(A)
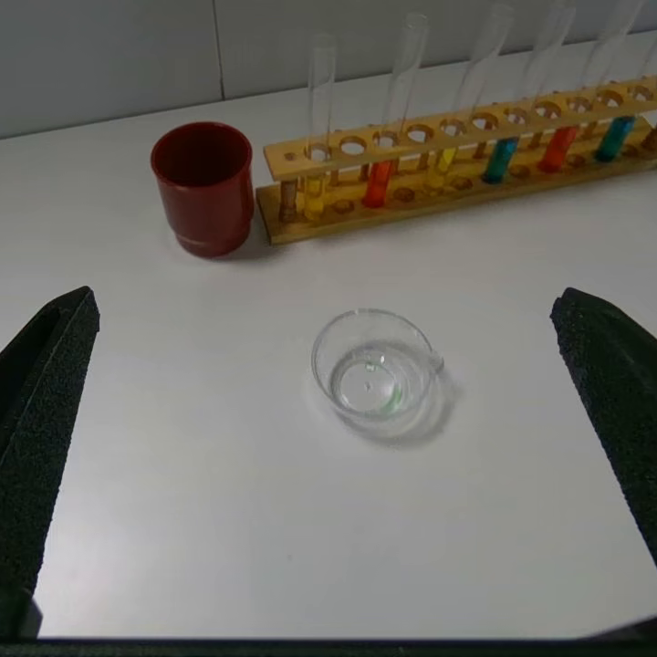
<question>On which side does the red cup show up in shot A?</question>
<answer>left</answer>
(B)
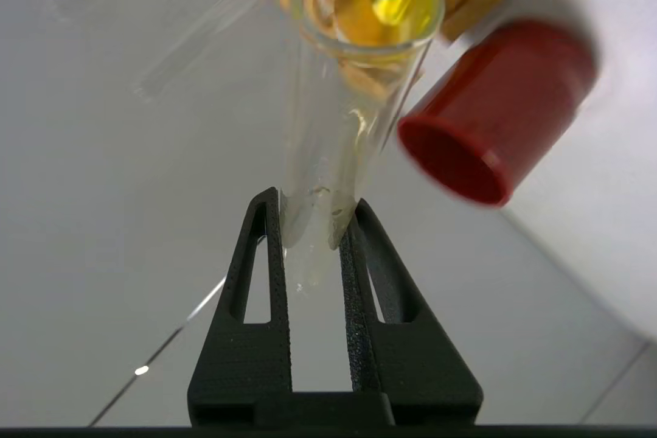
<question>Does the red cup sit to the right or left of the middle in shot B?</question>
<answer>right</answer>
